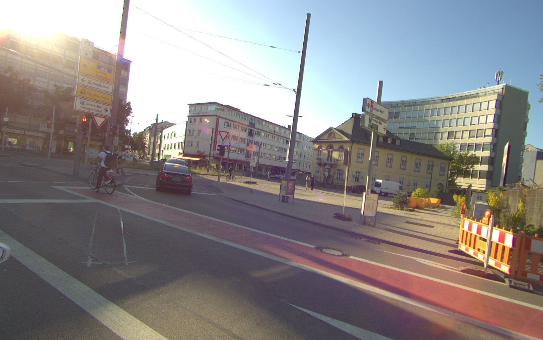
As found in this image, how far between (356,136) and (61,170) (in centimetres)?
4743

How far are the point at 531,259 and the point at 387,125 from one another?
6187 mm

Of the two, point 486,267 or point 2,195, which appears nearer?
point 486,267

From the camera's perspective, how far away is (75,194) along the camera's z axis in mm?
9471

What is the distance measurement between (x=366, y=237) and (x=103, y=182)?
32.3 feet

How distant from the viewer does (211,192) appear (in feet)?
56.5

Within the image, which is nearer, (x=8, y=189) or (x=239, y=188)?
(x=8, y=189)

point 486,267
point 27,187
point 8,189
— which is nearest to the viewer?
point 486,267

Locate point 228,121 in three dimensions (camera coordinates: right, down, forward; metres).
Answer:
(-11.11, -13.68, 70.31)

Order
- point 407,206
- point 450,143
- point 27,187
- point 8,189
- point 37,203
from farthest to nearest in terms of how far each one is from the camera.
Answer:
1. point 450,143
2. point 407,206
3. point 27,187
4. point 8,189
5. point 37,203

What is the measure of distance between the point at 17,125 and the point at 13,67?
32.7 feet

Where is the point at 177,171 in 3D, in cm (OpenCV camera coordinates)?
(-489, -31, 1434)

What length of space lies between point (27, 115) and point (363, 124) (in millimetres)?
60998

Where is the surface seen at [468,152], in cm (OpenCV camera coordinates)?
(4263, -518, 6073)

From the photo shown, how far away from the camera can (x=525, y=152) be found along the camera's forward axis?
75.9 meters

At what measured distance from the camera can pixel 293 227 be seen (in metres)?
9.33

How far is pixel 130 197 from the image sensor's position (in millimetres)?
10604

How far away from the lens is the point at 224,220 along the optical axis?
8799mm

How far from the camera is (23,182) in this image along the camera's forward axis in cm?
1044

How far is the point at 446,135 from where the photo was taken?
74663 millimetres

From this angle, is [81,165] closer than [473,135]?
Yes

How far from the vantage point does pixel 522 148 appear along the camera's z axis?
225ft

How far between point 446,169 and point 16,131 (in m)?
79.3
